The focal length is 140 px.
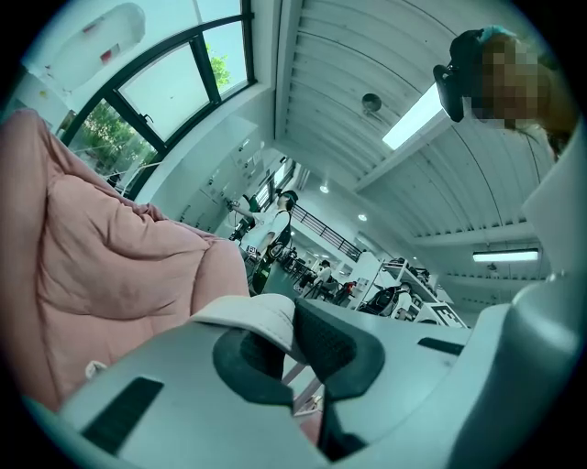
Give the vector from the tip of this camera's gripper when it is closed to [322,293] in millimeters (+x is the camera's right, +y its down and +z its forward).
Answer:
(867, 1714, 3598)

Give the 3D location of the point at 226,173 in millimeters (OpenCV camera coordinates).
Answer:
(-719, -639, 1390)

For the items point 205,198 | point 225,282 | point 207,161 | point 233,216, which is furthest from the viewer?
point 233,216

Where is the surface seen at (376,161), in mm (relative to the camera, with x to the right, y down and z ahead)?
(1431, -1179, 1993)

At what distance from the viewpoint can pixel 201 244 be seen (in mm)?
366

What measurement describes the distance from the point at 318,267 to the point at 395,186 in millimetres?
2938

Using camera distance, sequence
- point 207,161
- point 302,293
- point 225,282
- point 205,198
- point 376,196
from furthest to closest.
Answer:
point 302,293, point 376,196, point 205,198, point 207,161, point 225,282

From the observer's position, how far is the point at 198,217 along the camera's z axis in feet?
4.624

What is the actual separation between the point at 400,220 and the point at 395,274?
1220 mm

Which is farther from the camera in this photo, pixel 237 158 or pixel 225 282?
pixel 237 158

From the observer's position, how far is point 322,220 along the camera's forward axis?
4398mm

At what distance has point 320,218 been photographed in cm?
440.6

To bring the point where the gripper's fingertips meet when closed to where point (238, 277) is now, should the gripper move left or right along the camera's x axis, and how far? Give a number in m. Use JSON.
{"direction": "left", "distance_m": 0.183}

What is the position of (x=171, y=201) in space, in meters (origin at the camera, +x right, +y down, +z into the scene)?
(-1.172, -0.299, 1.107)

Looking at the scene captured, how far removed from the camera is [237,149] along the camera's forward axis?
4.245 ft

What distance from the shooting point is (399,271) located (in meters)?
2.233

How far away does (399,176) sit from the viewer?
6.245 feet

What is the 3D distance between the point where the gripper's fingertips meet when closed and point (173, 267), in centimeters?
32.5

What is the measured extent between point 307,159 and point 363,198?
1.430 metres

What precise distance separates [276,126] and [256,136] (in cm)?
126.8

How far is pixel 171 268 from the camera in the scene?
0.259m

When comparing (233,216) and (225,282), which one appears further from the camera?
(233,216)

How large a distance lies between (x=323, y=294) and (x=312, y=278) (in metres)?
0.549

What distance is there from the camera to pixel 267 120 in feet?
6.577

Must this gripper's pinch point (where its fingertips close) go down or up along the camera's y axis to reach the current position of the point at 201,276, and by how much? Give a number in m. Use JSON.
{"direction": "down", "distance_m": 0.078}

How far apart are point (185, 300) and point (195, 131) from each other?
6.005 ft

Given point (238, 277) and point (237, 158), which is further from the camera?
point (237, 158)
